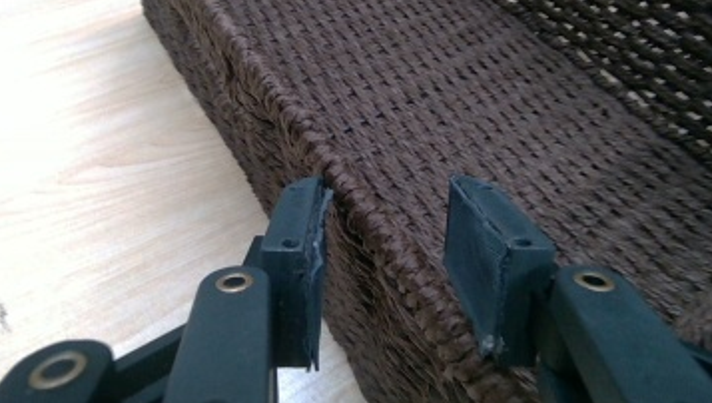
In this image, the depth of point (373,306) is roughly 12.2 cm.
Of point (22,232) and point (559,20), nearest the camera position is point (22,232).
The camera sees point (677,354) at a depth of 5.7 cm.
